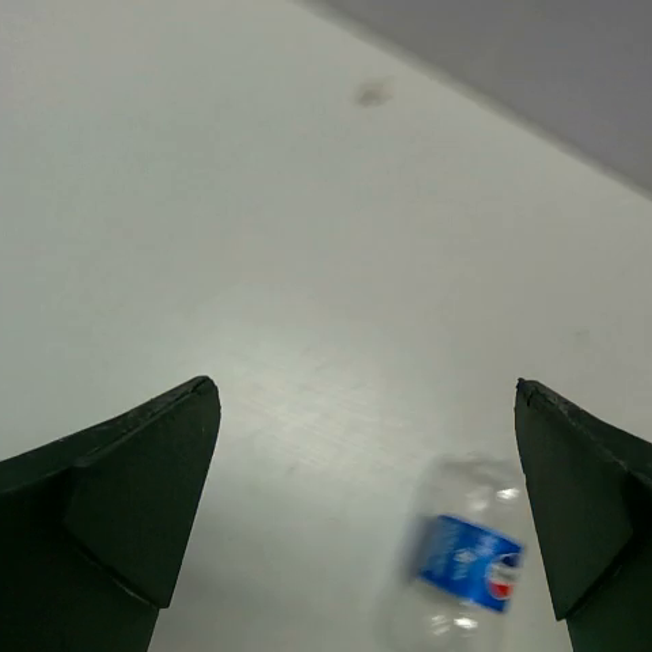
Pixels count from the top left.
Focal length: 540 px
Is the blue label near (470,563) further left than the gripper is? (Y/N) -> N.
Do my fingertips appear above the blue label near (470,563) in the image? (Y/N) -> Y.
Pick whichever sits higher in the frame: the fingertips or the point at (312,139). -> The point at (312,139).
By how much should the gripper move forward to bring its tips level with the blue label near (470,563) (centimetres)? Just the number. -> 1.0
